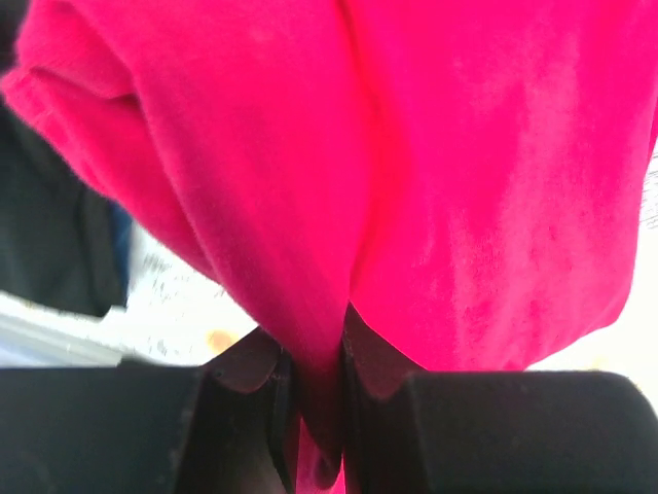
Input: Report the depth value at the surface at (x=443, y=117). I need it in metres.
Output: 0.153
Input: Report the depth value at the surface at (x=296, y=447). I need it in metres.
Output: 0.105
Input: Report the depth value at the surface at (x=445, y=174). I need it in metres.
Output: 0.159
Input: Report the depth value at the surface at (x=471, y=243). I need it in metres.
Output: 0.176
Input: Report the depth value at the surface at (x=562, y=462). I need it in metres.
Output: 0.029
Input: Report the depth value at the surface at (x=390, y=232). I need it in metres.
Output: 0.147
